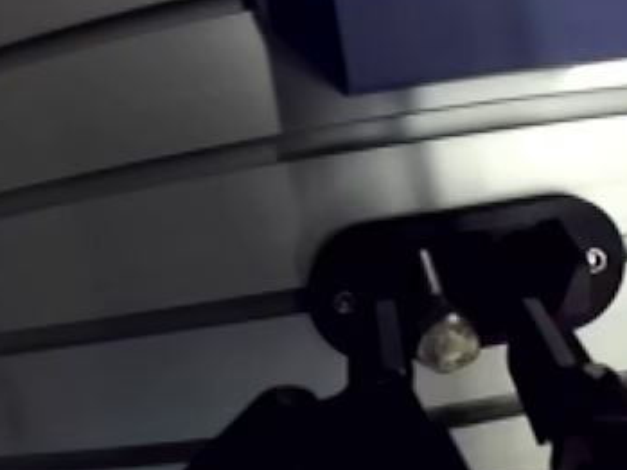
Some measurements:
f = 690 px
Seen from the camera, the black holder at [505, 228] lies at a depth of 21.1 centimeters.
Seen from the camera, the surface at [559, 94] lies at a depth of 21.3 centimeters.
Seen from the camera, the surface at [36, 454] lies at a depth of 24.4 centimeters.
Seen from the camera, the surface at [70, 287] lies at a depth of 22.9 centimeters.
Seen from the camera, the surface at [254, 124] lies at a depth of 21.6 centimeters.
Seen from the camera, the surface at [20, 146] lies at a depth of 22.1 centimeters.
